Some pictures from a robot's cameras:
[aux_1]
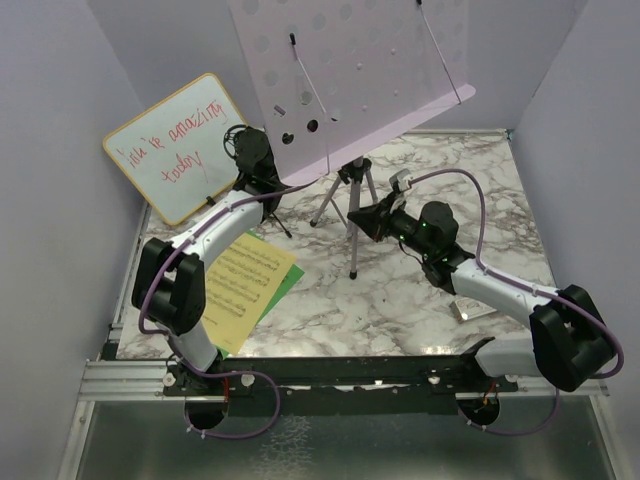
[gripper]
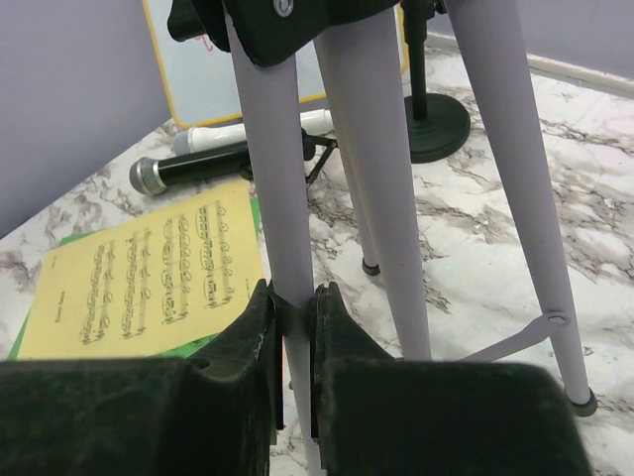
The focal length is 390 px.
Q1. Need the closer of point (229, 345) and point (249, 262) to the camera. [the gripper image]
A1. point (229, 345)

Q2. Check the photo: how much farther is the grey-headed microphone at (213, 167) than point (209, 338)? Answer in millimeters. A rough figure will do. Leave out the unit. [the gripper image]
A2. 120

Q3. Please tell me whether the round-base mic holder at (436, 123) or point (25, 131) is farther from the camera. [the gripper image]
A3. point (25, 131)

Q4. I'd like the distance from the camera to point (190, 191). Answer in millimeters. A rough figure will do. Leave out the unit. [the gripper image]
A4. 520

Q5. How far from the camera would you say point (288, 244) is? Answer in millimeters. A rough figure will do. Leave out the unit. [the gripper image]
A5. 106

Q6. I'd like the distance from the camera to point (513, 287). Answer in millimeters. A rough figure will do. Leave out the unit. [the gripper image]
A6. 331

